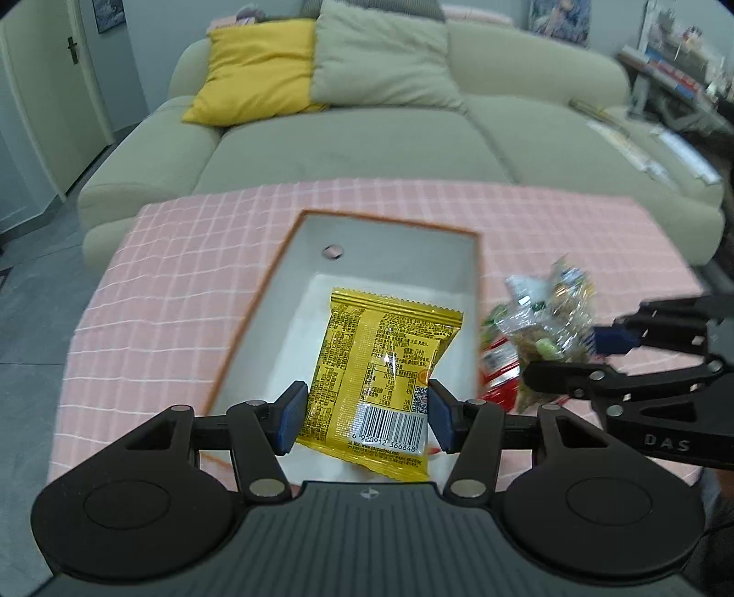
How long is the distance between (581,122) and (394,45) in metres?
0.673

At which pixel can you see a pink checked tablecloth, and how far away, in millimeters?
(183, 256), 503 millimeters

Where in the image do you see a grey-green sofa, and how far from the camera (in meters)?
(348,137), 0.719 meters

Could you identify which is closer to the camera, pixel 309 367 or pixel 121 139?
pixel 309 367

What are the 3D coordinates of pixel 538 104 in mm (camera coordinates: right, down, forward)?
(611, -730, 963)

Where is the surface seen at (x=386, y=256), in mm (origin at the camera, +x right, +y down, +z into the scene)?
(21, -63, 422)

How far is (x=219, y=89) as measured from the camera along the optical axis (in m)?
0.759

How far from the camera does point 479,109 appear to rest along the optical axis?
87.0 cm

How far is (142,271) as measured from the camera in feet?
1.589

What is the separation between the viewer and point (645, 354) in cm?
38.4

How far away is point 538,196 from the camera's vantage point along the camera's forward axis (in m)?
0.600

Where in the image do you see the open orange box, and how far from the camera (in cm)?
(366, 222), 38.5 cm

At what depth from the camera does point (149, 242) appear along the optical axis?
0.530 m

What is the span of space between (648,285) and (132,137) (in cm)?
126.1

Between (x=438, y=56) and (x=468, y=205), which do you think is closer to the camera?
(x=468, y=205)

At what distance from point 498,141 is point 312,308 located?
65.6 centimetres

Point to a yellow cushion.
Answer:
(257,69)

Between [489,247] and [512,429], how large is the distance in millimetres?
464

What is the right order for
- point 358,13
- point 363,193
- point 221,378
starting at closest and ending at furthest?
1. point 221,378
2. point 363,193
3. point 358,13

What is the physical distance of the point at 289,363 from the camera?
0.392 metres

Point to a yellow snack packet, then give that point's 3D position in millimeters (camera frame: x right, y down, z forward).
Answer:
(380, 367), at (5, 26, 147)

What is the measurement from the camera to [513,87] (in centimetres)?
100.4
